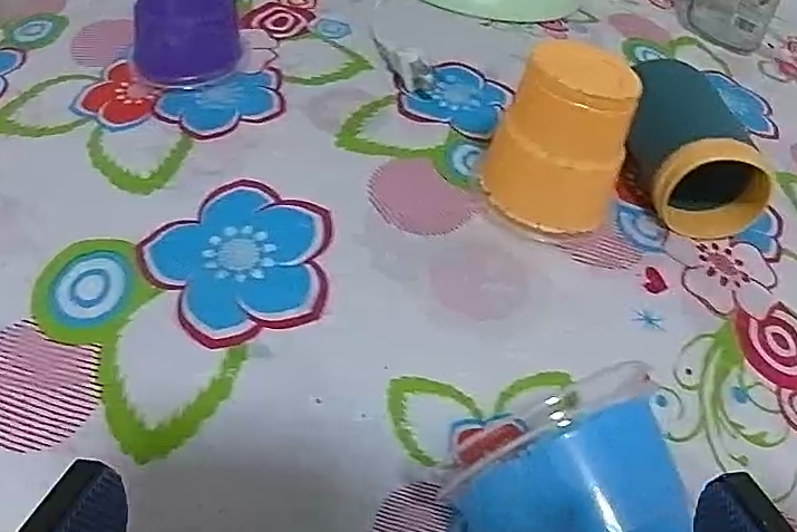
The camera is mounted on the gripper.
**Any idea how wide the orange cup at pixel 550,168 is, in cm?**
6 cm

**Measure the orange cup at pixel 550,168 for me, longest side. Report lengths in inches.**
4 in

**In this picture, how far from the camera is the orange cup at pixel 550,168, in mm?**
299 mm

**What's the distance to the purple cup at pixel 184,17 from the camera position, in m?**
0.34 m

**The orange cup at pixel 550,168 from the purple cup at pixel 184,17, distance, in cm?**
21 cm

